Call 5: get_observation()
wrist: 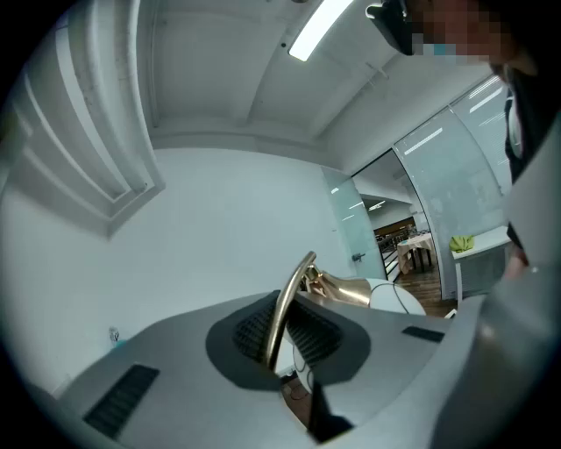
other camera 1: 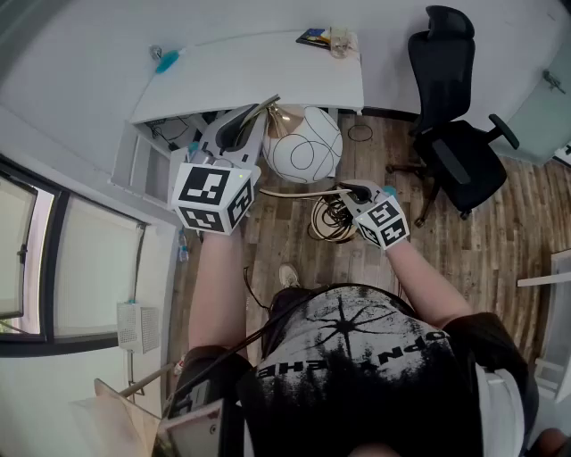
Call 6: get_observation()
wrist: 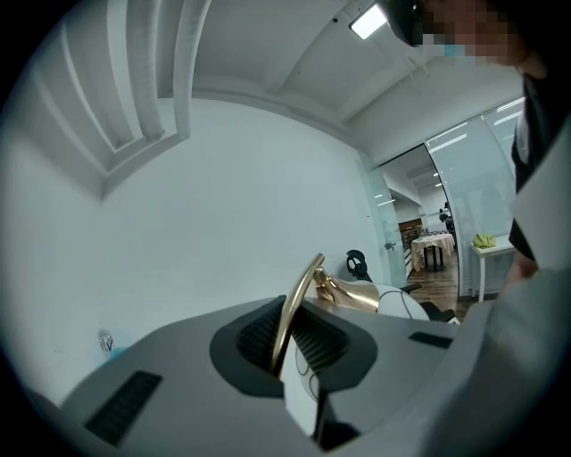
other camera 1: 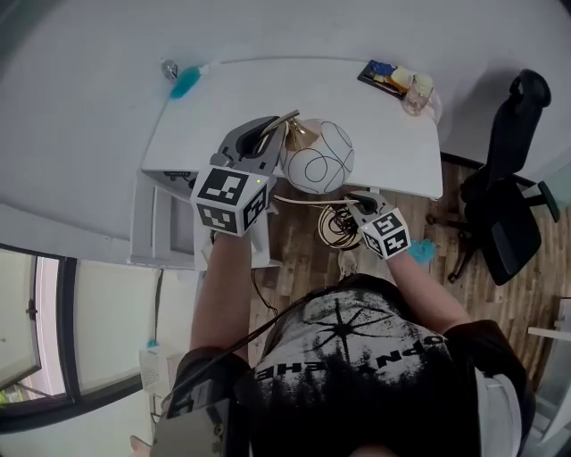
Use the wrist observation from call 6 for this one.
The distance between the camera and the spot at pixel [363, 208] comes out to 1.4 m.
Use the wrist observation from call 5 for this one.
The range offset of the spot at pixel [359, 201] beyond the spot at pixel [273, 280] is 1.0 m.
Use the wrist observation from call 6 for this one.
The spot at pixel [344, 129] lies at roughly 2.1 m from the camera.
